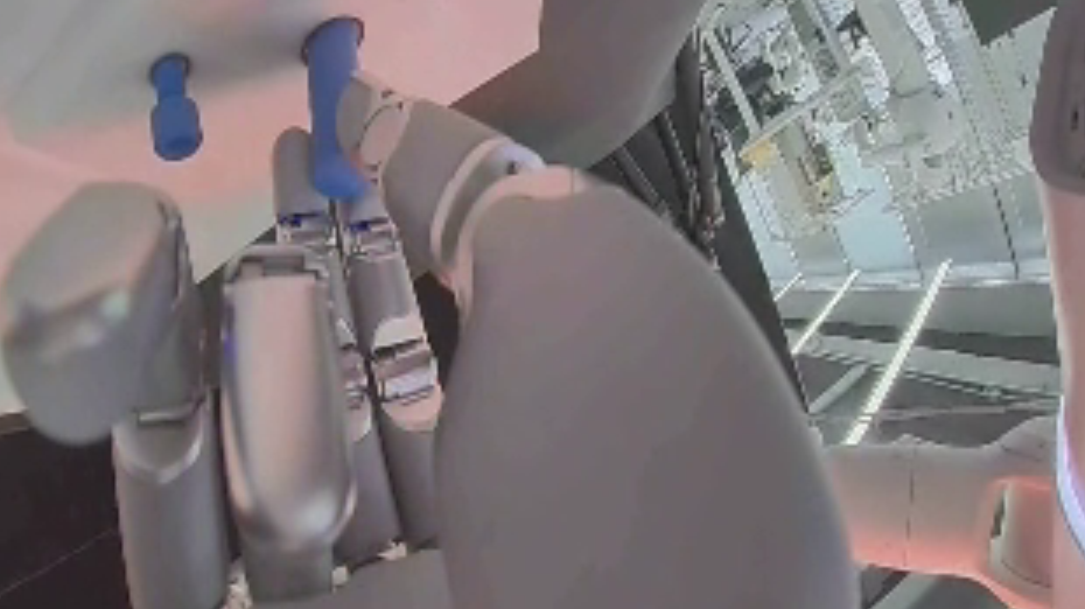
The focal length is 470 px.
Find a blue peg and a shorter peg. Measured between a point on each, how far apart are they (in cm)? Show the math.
Blue peg: at (323, 71), depth ≈ 12.6 cm
Shorter peg: at (173, 103), depth ≈ 9.9 cm
Offset in the image plane ≈ 3.3 cm
Depth offset = 12.6 - 9.9 = 2.7 cm
Total distance = √(offset in the image plane² + depth offset²) = √(3.3² + 2.7²) = 4.3 cm
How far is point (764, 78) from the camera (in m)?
3.001
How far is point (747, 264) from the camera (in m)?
1.252
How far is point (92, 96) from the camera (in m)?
0.096
